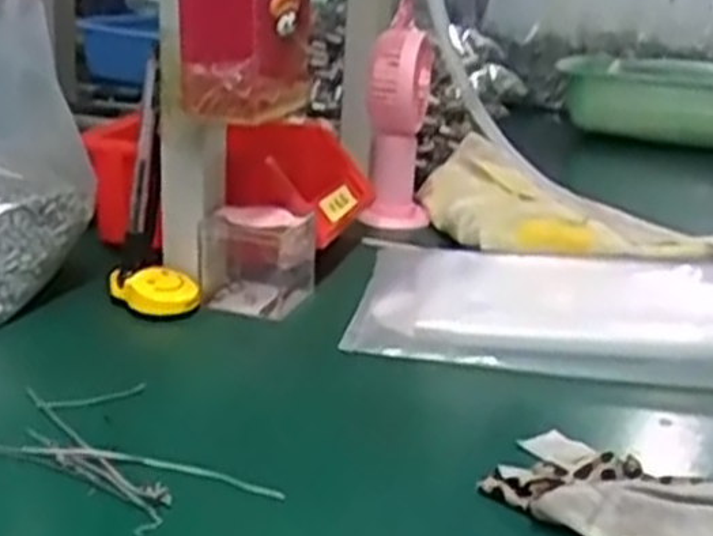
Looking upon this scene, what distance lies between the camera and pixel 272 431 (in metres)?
0.595

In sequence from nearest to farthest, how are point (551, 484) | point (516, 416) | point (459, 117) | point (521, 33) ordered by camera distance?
point (551, 484) < point (516, 416) < point (459, 117) < point (521, 33)

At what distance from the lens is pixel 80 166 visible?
637mm

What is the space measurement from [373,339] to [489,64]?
0.493 meters

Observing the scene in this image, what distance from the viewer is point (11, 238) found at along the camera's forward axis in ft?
2.051

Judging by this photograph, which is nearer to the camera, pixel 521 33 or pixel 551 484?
pixel 551 484

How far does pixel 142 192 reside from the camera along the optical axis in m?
0.664

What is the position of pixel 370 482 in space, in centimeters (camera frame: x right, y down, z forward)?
(0.8, 11.6, 57.7)

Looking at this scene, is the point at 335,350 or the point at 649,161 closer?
the point at 335,350

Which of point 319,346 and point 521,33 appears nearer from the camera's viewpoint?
point 319,346

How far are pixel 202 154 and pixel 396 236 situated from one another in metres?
0.222

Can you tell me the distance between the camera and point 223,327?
2.102 ft

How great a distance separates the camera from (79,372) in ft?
2.082

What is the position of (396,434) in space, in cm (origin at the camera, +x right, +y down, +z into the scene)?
(2.1, 8.9, 56.8)

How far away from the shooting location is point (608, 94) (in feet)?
4.324

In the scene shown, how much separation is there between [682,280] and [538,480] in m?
0.284

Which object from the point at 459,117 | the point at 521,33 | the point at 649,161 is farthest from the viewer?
the point at 521,33

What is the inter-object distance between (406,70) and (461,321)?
258mm

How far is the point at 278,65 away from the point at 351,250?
20.1cm

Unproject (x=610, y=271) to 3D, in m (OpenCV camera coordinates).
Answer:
(0.165, 0.002, 0.694)

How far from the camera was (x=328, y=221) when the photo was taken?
0.724 m

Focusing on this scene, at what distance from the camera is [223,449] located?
1.979ft

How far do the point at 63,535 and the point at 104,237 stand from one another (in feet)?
0.705
